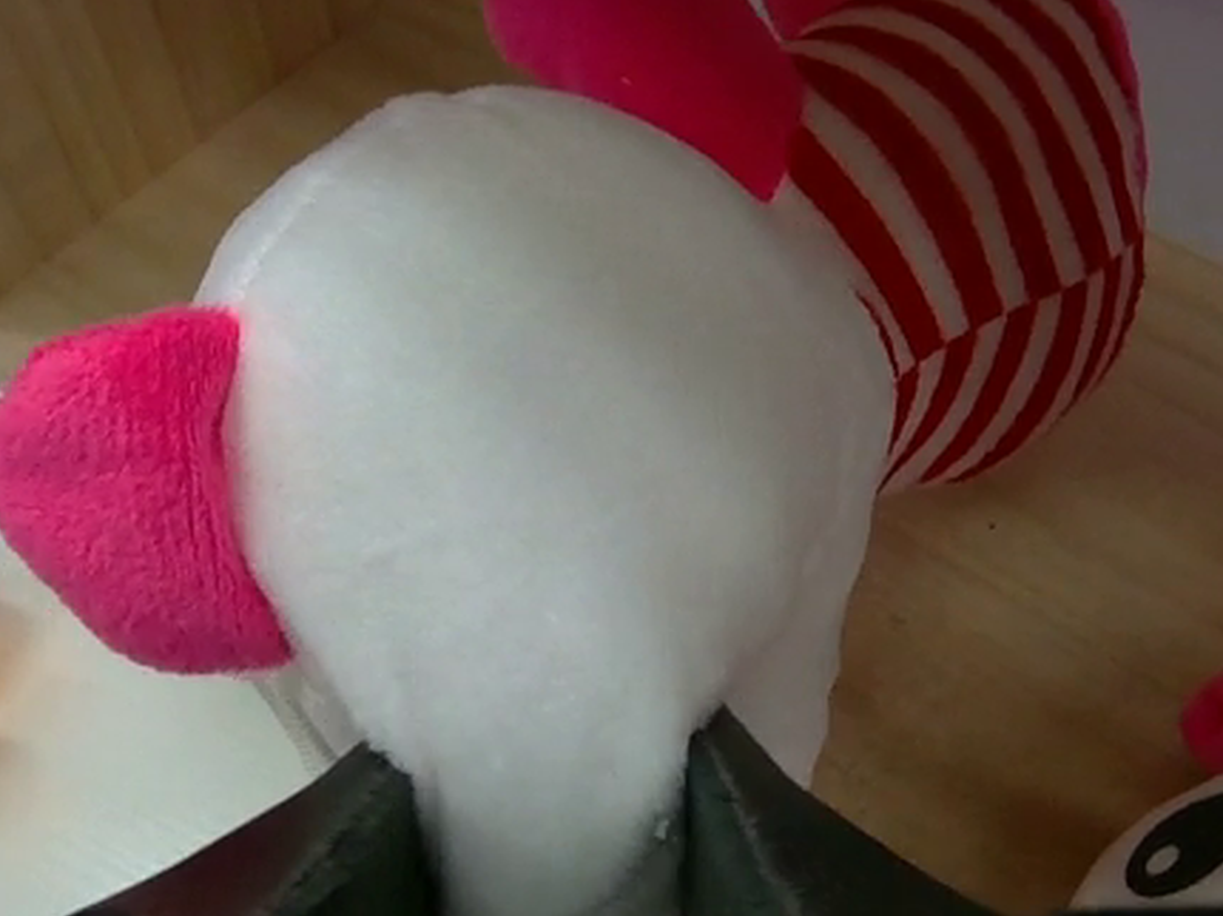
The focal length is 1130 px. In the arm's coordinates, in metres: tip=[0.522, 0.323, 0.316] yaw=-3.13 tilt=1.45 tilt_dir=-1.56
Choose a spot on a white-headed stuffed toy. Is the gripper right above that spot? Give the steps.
White-headed stuffed toy: pixel (519, 428)
Spot straight below the gripper: (563, 716)
Gap right in the image: about -0.004 m
Gap up in the image: about 0.010 m
Image right, in the arm's axes = (cos(yaw), sin(yaw)) = (cos(-3.13), sin(-3.13)) = (-1.000, -0.012)
Image up, in the arm's axes = (-sin(yaw), cos(yaw)) = (0.012, -1.000)
Move = gap right * image right + gap up * image up = -0.004 * (-1.000, -0.012) + 0.010 * (0.012, -1.000) = (0.004, -0.010) m
Target = tip + move = (0.522, 0.323) + (0.004, -0.010) = (0.526, 0.313) m
Distance to move = sqrt(0.004^2 + (-0.010)^2) = 0.011 m
Lined up (within 0.02 m)? 0.011 < 0.02, so yes
